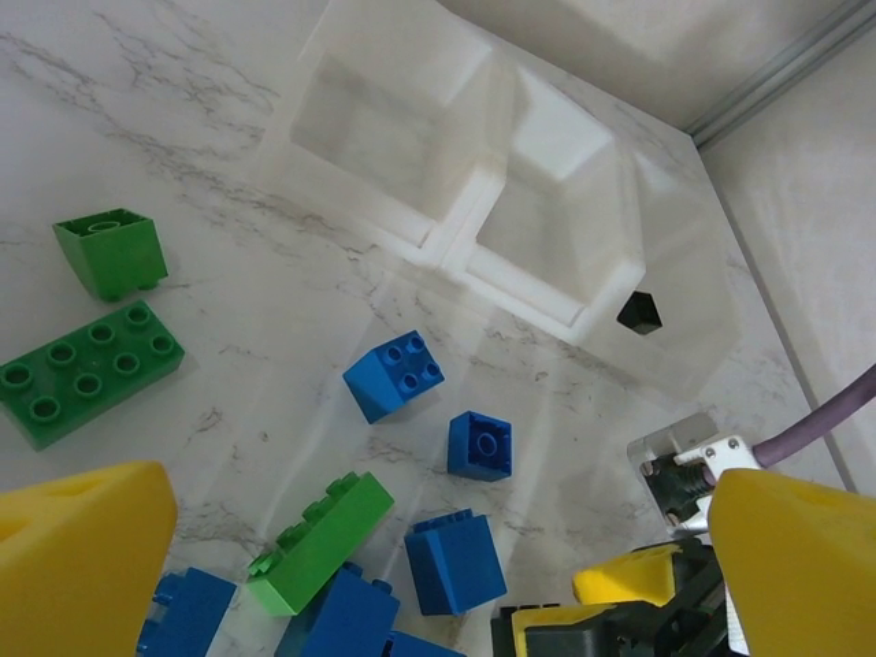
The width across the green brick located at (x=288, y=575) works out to 1.0 inches.
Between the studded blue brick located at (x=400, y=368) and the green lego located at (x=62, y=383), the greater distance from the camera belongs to the studded blue brick.
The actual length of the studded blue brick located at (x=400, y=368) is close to 1.9 inches.
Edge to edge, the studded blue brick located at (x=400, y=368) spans 1.2 inches.
